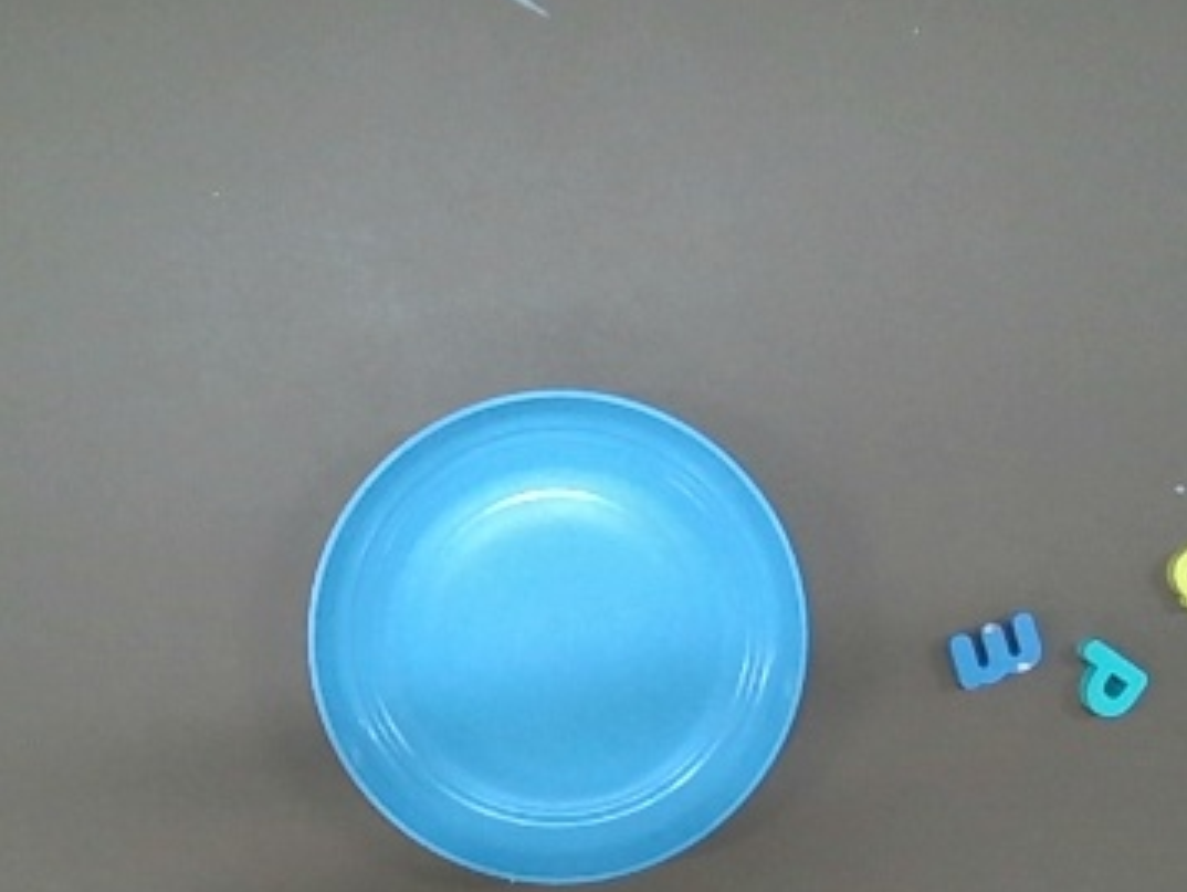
the blue plate at pixel [558, 605] breadth (centimetres): 20
